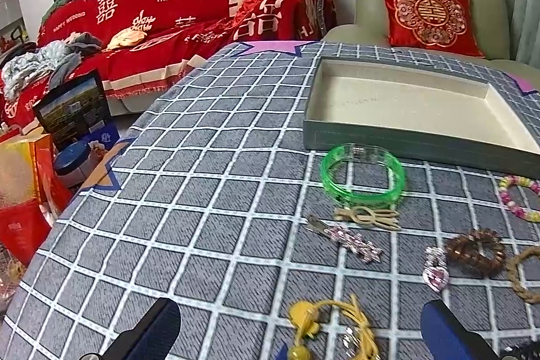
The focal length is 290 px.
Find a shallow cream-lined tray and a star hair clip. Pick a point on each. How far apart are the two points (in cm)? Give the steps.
Shallow cream-lined tray: pixel (415, 112), depth ≈ 33.8 cm
Star hair clip: pixel (361, 247), depth ≈ 21.1 cm
Difference across the image ≈ 19.3 cm
Depth difference = 33.8 − 21.1 = 12.7 cm
Distance = √(difference across the image² + depth difference²) = √(19.3² + 12.7²) = 23.1 cm
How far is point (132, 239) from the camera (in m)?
0.23
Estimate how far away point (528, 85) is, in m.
0.47
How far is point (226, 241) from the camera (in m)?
0.22
